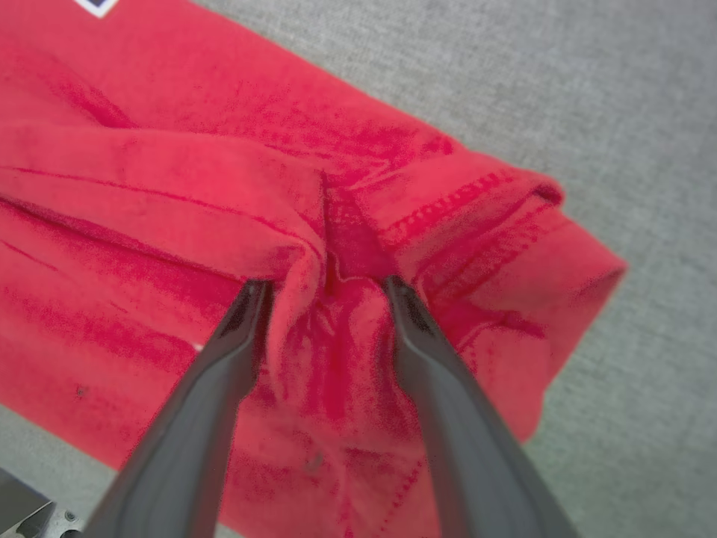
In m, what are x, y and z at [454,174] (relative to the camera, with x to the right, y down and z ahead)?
(0.024, -0.024, 0.093)

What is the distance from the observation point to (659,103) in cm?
10.4

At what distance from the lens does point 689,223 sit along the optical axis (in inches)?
4.10

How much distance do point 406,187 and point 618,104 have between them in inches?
2.50

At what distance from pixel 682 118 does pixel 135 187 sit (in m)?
0.153

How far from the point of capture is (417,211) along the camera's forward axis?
9.2 cm

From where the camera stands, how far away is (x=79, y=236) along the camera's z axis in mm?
104

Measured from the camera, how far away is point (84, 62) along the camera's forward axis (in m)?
0.099

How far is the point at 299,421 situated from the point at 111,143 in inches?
3.74

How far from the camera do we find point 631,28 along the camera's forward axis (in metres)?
0.104

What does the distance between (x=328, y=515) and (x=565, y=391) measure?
0.251 ft

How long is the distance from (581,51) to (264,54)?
8.7cm

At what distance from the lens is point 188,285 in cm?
10.5

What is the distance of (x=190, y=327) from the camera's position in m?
0.103

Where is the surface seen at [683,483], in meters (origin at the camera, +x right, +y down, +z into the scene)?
(0.091, 0.060, 0.107)

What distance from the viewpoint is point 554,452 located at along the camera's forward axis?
0.347 feet

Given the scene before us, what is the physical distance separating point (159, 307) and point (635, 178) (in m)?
0.139

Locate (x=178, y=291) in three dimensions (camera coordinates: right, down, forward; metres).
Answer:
(-0.054, 0.007, 0.104)
